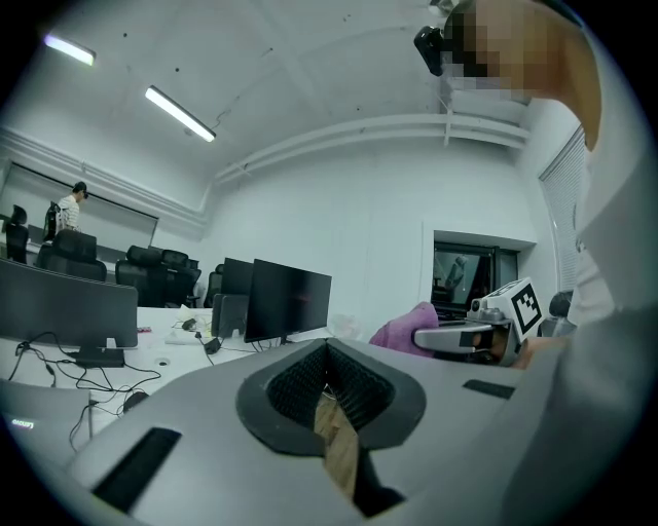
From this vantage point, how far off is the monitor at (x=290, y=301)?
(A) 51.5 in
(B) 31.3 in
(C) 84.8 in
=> (B)
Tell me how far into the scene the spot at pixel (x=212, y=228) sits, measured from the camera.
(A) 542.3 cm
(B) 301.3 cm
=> (B)
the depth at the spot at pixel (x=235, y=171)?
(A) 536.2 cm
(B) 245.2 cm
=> (B)
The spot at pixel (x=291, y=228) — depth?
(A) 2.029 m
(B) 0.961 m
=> (A)
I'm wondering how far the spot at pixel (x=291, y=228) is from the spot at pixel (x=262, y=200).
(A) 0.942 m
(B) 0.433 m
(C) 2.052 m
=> (A)
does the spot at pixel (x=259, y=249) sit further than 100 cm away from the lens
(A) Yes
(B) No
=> (A)
